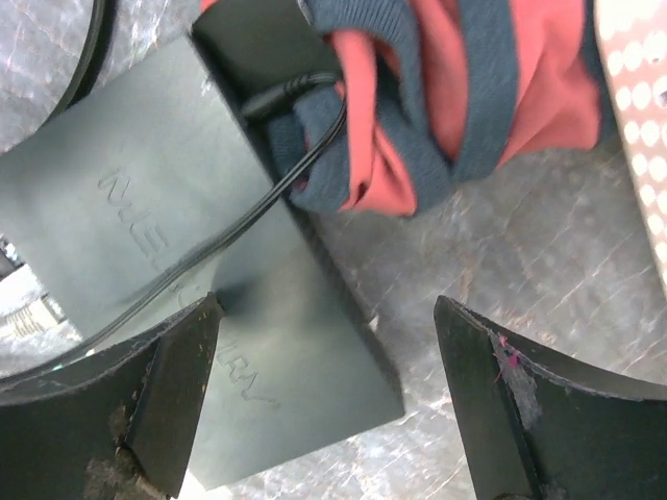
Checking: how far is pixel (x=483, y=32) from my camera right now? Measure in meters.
0.124
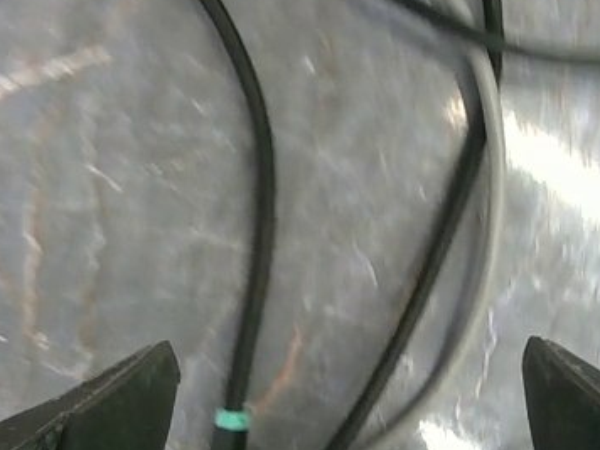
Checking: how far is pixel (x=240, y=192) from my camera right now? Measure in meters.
0.233
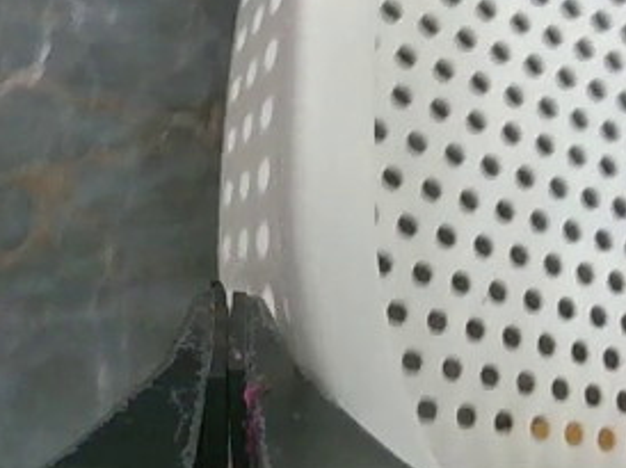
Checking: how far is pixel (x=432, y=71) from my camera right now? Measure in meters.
0.244
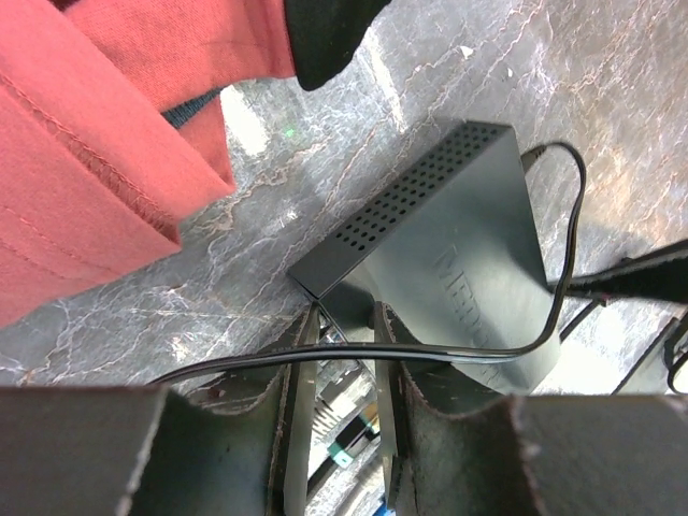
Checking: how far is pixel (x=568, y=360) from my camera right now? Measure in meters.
0.320
